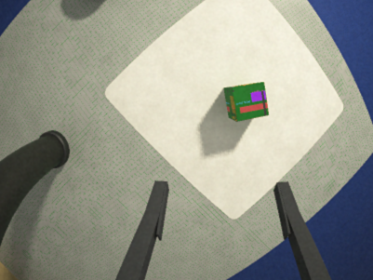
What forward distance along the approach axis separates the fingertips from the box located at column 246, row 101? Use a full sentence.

Projected onto the approach axis, the distance from the fingertips to the box located at column 246, row 101 comes to 26.5 cm.

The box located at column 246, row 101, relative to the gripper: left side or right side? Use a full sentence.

Relative to the gripper, the box located at column 246, row 101 is on the right.

